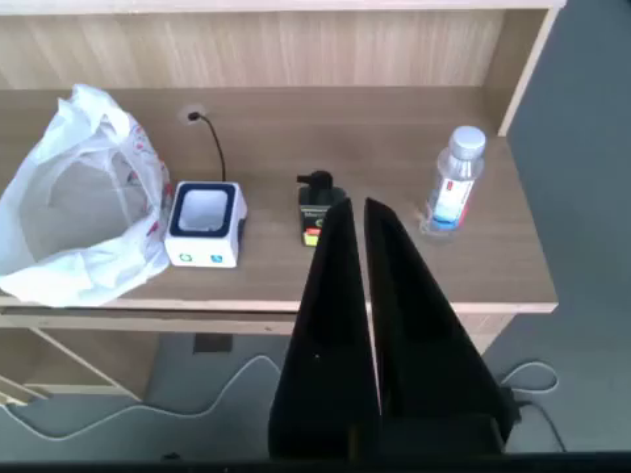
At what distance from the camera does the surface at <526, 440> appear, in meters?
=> It's 1.145 metres away.
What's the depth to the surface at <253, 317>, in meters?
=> Estimated at 0.647 metres.
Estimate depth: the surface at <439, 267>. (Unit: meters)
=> About 0.609 metres from the camera.
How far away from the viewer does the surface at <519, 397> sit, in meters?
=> Roughly 1.199 metres.
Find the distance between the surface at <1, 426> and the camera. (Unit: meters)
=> Depth: 1.069 metres.
